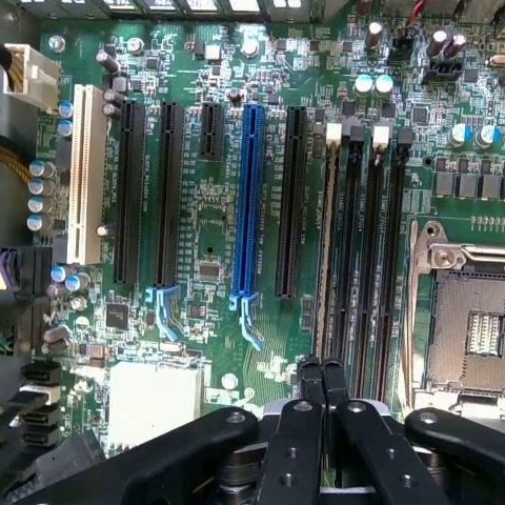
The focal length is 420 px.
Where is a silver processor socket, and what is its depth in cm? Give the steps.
Pixel: (493, 316)
Edge pixels: (486, 418), (499, 246)
Apparent span = √((499 - 486)² + (418 - 246)²) = 172 px
True span ≈ 8.1 cm
Depth = focal length × true span / apparent span = 420 × 8.1 / 172 = 19.8 cm
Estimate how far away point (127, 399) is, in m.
0.206
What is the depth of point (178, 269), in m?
0.210
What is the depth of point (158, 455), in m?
0.085
